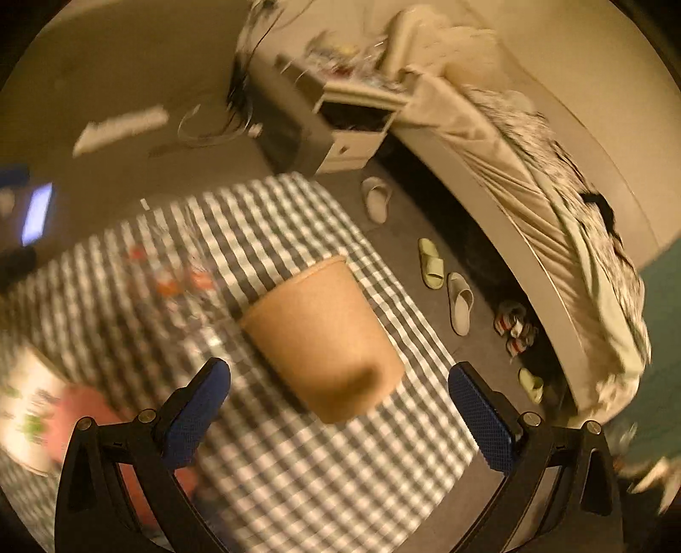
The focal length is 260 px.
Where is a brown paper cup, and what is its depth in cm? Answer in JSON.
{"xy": [315, 327], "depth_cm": 13.6}
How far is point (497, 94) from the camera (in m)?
0.925
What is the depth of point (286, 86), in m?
0.573
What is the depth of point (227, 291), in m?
0.204
